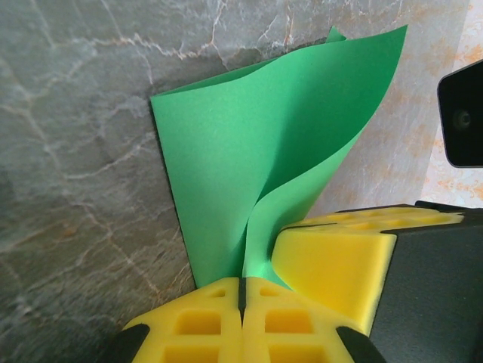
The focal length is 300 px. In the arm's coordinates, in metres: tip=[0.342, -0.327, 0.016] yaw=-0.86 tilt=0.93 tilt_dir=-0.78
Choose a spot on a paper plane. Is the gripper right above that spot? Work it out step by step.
Paper plane: at (256, 136)
Where the gripper would land: (230, 286)
Error right in the image ≈ 0.008 m
Error up in the image ≈ 0.048 m
Image right, in the arm's axes = (cos(yaw), sin(yaw)) = (cos(-0.86), sin(-0.86)) = (0.652, -0.758)
Image up, in the arm's axes = (-sin(yaw), cos(yaw)) = (0.758, 0.652)
Move = error right · image right + error up · image up = 0.008 · (0.652, -0.758) + 0.048 · (0.758, 0.652) = (0.042, 0.025) m
New position = tip + move = (0.342, -0.327) + (0.042, 0.025) = (0.384, -0.302) m
Distance to move = √(0.042² + 0.025²) = 0.049 m
Lined up (within 0.02 m)? 0.049 ≥ 0.02, so no
